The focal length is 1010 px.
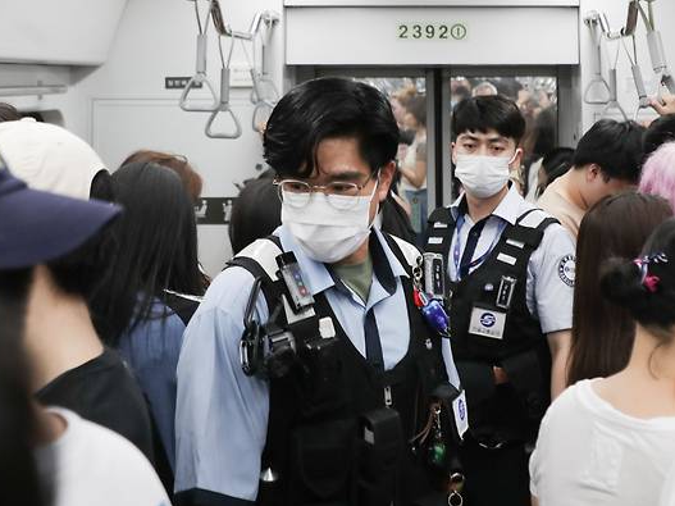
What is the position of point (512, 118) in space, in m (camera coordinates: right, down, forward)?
(0.60, -0.46, 3.46)

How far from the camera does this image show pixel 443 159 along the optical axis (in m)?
6.23

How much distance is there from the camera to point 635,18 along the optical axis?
508cm

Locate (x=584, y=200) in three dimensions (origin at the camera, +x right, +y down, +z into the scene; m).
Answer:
(0.86, -0.18, 3.49)

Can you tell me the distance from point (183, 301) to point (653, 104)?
281cm

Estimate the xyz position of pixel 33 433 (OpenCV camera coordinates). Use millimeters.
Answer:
(-172, 102, 573)

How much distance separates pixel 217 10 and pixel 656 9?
8.77ft

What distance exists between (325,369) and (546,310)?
1.28 metres

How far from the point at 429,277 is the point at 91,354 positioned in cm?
106

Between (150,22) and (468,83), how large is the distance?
197 cm

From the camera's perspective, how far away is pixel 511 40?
594 centimetres

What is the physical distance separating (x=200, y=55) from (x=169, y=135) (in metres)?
1.38

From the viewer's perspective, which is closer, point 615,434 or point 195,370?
point 615,434

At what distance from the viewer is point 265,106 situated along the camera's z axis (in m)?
5.48

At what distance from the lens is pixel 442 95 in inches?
245

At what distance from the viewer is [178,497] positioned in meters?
1.90

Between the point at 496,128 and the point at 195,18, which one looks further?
the point at 195,18

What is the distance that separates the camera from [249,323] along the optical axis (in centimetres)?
185

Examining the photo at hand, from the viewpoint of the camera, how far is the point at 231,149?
607 cm

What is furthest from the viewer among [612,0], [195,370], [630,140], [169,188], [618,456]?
[612,0]

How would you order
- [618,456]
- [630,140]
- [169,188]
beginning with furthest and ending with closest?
1. [630,140]
2. [169,188]
3. [618,456]

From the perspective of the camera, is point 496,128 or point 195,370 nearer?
point 195,370

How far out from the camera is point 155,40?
602 centimetres
